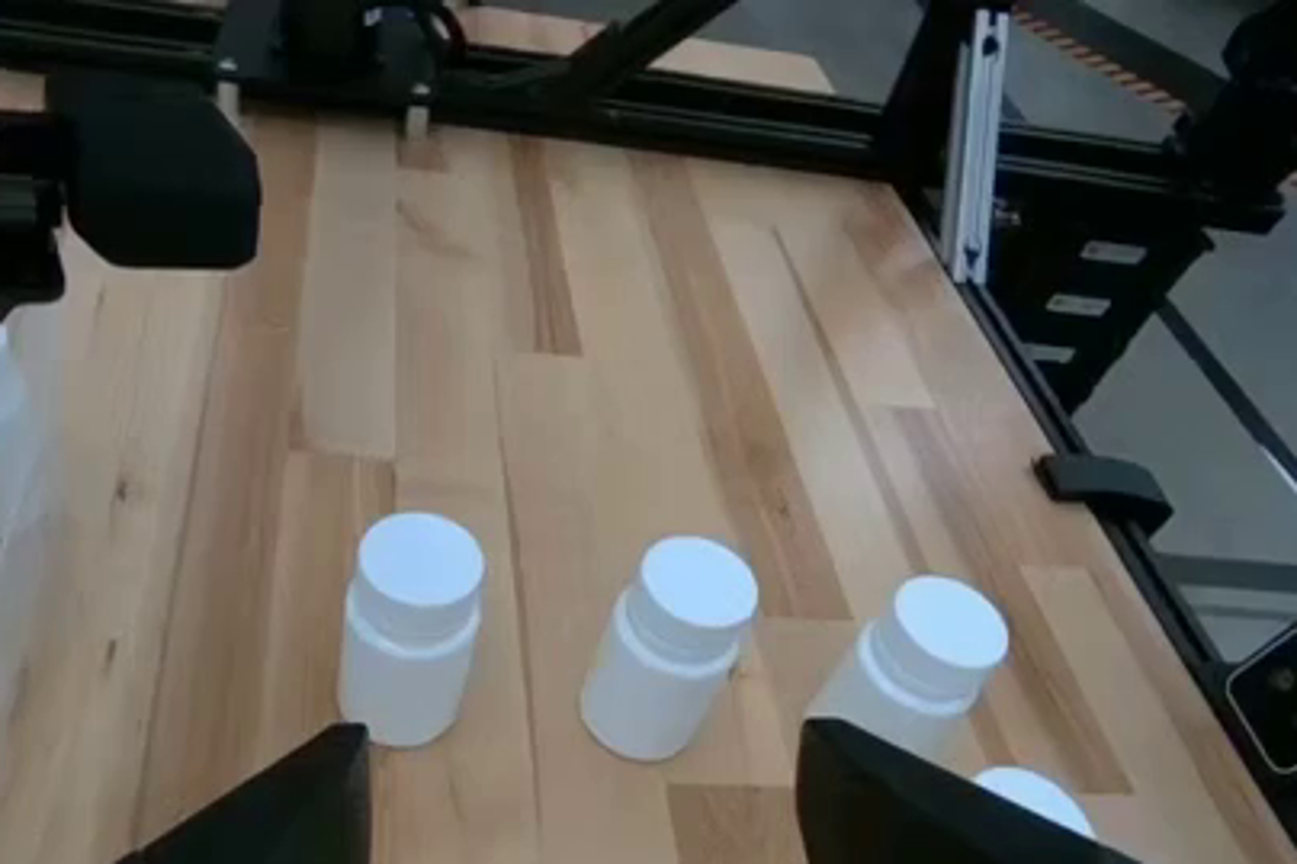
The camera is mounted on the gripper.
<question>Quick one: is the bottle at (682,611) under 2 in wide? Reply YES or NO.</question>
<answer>YES</answer>
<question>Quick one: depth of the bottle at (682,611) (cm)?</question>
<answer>29.6</answer>
